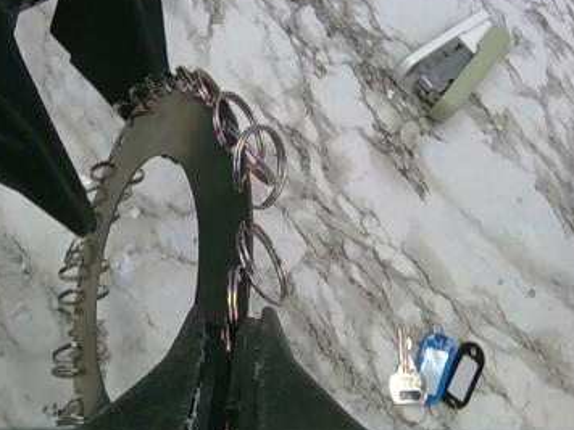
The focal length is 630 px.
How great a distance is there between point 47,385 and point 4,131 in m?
0.21

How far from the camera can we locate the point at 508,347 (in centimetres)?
44.2

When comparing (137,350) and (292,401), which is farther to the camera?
(137,350)

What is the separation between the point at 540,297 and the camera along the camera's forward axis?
0.47 m

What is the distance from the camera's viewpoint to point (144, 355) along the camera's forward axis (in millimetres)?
379

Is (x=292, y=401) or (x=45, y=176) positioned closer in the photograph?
(x=292, y=401)

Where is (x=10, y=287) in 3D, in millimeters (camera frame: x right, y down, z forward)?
(-167, 44, 375)

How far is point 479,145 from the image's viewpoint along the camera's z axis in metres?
0.51

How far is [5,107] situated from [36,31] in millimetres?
292

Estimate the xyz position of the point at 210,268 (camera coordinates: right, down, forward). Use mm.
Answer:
(-20, 14, 160)

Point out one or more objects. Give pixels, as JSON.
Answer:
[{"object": "keyring", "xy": [212, 215]}]

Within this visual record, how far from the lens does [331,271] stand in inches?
16.99

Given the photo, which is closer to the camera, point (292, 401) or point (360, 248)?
point (292, 401)

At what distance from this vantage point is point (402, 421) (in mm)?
403

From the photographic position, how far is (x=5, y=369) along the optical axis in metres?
0.36

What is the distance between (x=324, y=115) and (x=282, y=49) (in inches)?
2.50

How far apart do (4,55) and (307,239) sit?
0.28 m

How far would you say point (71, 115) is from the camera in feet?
1.41
